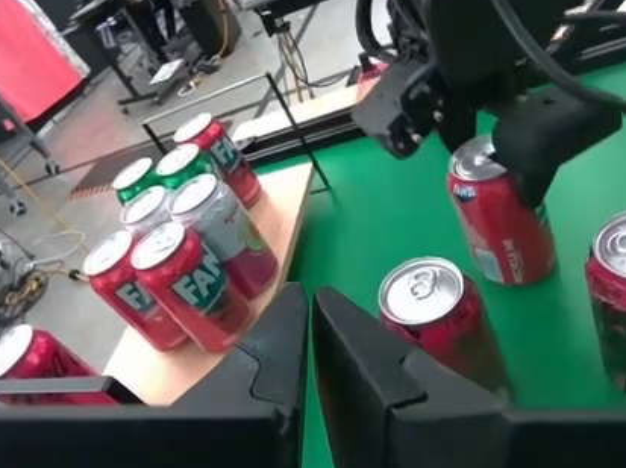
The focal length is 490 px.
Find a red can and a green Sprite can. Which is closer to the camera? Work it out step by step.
Red can: at (176, 265), depth: about 40.0 cm
Green Sprite can: at (187, 162), depth: about 52.3 cm
Depths: 40.0 < 52.3
Closer to the camera: red can
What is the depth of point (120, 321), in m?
2.19
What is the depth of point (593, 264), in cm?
27.0
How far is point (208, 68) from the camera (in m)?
4.36
